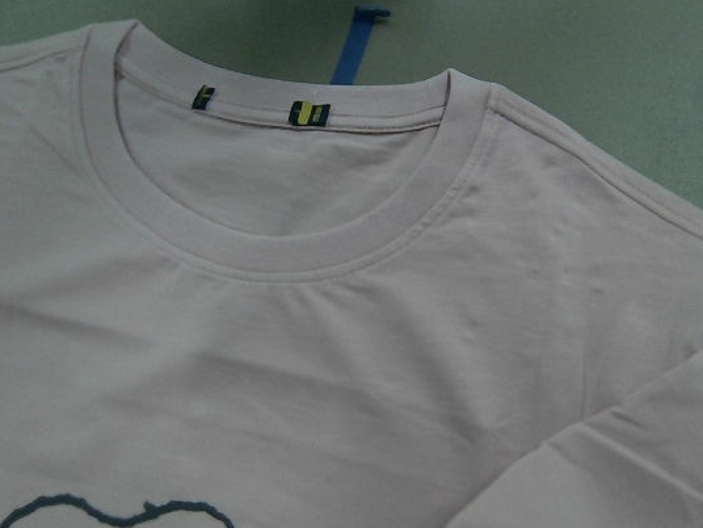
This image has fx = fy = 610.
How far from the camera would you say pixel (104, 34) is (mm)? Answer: Looks like 300 millimeters.
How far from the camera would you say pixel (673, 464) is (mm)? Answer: Looks like 205 millimeters.
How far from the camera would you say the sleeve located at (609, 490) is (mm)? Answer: Looks like 205 millimeters.
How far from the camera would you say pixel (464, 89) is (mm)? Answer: Looks like 265 millimeters.
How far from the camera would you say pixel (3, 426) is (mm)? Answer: Looks like 239 millimeters.
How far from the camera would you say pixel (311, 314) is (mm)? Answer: Looks like 240 millimeters.
